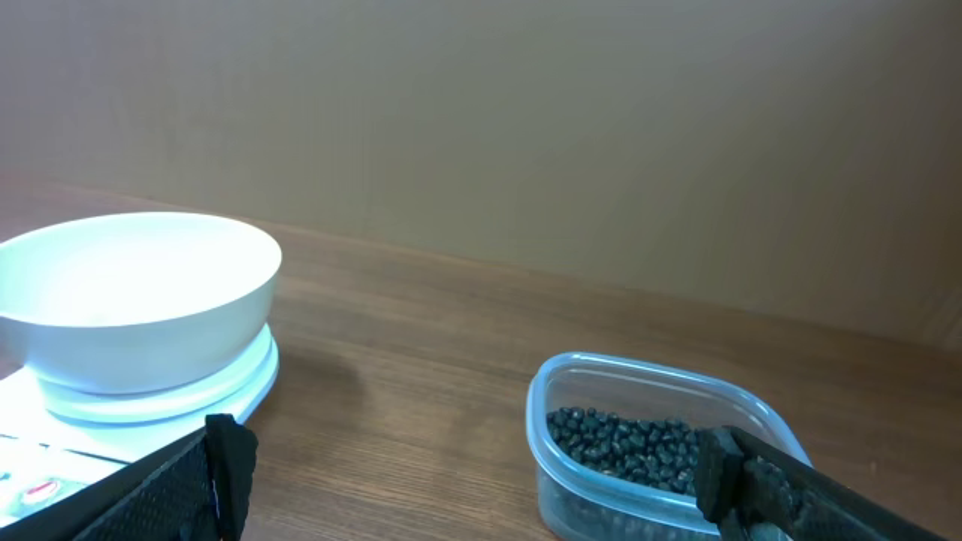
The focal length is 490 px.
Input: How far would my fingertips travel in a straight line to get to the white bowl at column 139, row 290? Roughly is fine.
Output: 39 centimetres
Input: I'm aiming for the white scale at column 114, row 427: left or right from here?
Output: Left
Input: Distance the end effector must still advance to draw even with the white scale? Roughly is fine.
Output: 15 centimetres
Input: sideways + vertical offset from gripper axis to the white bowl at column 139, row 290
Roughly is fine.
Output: Left 27 centimetres / down 10 centimetres
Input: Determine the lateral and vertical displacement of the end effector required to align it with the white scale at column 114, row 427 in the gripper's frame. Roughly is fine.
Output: Left 22 centimetres / down 13 centimetres
